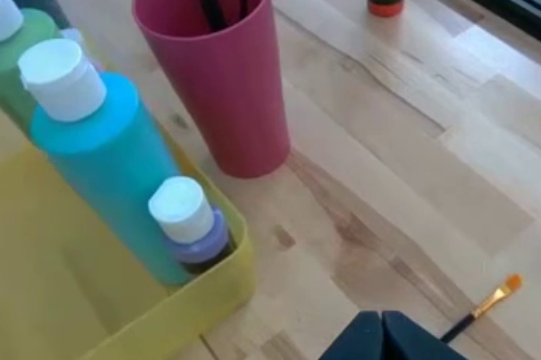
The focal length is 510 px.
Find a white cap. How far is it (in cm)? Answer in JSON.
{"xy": [61, 78], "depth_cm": 19.4}
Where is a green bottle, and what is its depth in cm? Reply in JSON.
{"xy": [6, 30], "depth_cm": 23.9}
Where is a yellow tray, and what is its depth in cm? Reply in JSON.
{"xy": [27, 319], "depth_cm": 32.7}
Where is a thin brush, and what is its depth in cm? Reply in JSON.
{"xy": [510, 286], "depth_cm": 31.4}
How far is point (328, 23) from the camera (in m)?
0.448
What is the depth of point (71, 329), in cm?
32.1
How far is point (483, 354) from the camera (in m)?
0.295
